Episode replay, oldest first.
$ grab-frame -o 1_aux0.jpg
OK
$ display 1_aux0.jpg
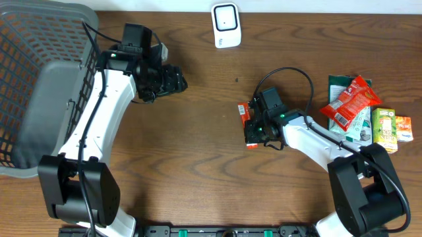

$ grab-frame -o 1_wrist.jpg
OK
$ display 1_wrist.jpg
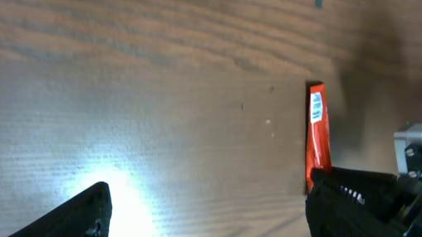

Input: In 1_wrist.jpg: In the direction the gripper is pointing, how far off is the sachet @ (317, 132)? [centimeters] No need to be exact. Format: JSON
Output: {"estimate_cm": 20}
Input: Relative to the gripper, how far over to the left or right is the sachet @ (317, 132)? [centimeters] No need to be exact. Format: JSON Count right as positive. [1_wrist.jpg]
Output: {"right_cm": 13}
